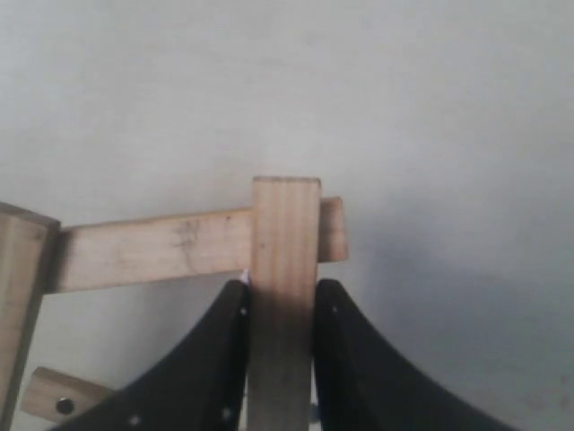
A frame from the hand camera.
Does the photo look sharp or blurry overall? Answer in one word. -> Blurry
Using depth, how far is the spot at [63, 396] from the spot at pixel [86, 182]? No need to be exact. -> 93 millimetres
Please report the distance between the lens and the spot at [63, 396]. No need to be exact. -> 191 millimetres
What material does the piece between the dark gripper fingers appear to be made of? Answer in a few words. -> Light-coloured wood
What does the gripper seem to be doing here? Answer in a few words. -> Gripping a wooden stick
